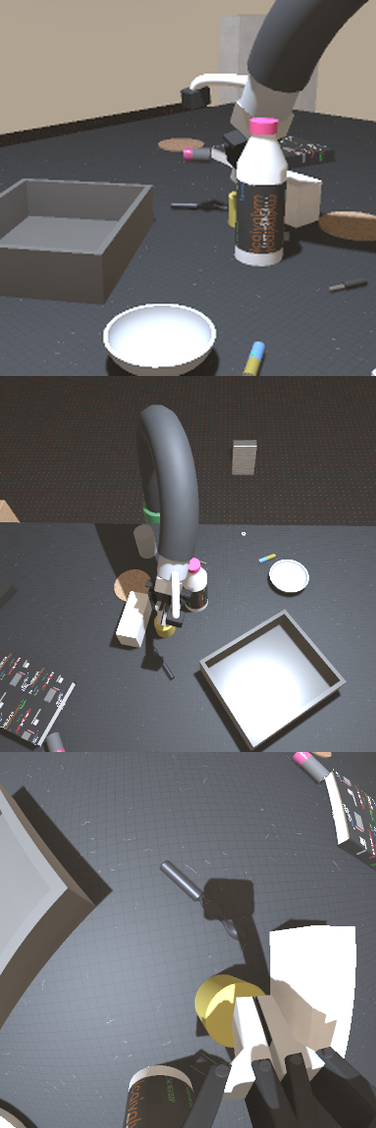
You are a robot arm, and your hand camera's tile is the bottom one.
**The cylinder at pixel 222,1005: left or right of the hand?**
Left

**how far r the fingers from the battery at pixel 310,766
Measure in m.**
0.301 meters

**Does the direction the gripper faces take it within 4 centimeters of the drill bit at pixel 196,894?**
No

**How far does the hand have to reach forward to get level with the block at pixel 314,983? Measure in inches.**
0.5 inches

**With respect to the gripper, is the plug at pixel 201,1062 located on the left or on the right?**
Left

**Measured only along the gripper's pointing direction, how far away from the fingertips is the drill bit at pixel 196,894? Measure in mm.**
75 millimeters

